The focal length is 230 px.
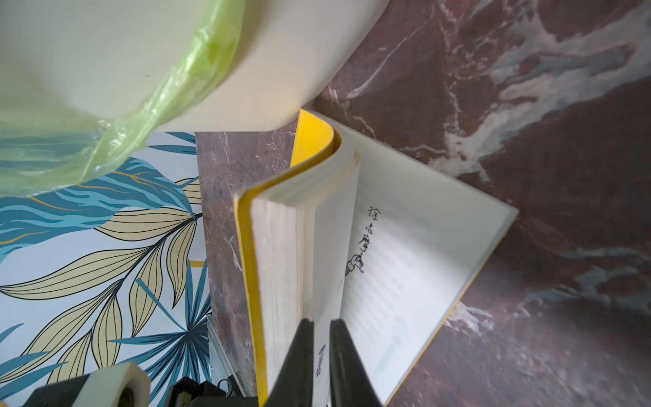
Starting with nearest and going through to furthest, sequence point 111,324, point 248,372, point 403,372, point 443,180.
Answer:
point 443,180
point 403,372
point 248,372
point 111,324

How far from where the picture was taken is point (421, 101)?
11.6 cm

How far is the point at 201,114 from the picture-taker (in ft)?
0.438

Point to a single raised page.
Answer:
(328, 246)

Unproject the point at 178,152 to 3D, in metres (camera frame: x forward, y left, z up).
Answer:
(0.561, 0.346, 0.107)

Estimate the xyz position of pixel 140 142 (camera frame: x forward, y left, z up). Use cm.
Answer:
(10.4, 8.2, 2.4)

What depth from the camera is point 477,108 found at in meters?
0.098

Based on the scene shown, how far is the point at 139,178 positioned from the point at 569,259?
0.667 m

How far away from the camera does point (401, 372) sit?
14.3 centimetres

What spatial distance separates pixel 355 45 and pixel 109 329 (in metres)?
0.723

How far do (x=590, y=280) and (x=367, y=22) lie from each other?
0.454 feet

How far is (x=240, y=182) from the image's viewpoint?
0.329 metres

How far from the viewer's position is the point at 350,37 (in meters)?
0.124

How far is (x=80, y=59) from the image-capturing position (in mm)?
85

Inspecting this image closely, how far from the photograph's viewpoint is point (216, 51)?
0.080 metres

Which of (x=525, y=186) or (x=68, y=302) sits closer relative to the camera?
(x=525, y=186)

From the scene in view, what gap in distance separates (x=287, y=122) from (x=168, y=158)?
19.35 inches

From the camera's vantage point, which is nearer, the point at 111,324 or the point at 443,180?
the point at 443,180
